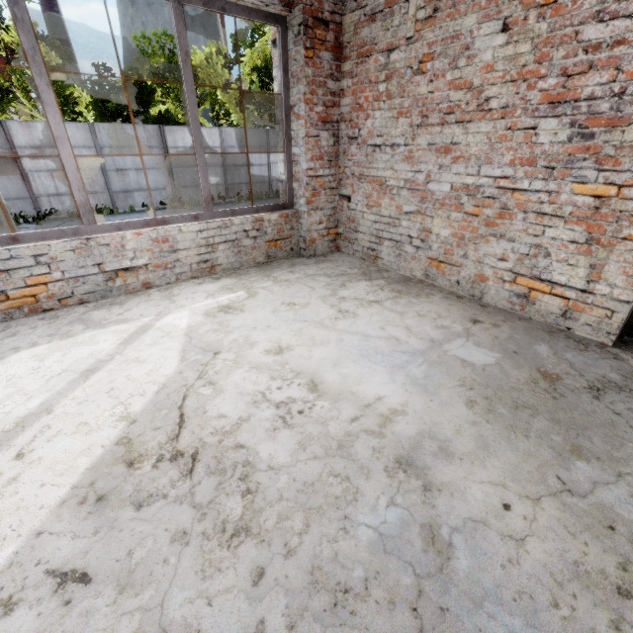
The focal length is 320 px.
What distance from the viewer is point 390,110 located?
3.72 metres

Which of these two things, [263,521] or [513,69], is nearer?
[263,521]

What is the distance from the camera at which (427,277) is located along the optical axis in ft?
13.1

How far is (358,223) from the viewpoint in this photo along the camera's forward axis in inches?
183

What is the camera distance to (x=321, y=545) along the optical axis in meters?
1.36

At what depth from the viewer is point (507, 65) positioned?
8.93 feet

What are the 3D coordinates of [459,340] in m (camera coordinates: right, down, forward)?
(1.26, 0.21, 2.80)

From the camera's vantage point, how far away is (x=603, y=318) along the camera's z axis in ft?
8.87

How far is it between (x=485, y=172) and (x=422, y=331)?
1.70m

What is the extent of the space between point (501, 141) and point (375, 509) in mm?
3233

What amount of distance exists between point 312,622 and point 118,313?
3198 millimetres

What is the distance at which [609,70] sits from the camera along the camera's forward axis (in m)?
2.27

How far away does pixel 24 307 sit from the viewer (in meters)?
3.19

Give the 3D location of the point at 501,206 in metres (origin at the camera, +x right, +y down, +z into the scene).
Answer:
(1.80, -1.07, 3.08)

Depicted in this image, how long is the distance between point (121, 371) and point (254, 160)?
62.2 feet

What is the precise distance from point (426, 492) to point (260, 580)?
85cm

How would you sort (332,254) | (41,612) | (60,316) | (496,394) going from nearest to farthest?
1. (41,612)
2. (496,394)
3. (60,316)
4. (332,254)

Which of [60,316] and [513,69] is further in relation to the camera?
[60,316]

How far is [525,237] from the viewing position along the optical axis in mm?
2992

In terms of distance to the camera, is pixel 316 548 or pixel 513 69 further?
pixel 513 69

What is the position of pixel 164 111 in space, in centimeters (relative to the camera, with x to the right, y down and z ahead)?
(-884, -1196, 1844)

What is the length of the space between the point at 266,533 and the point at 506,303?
123 inches

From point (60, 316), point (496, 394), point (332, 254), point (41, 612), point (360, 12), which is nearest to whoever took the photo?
point (41, 612)
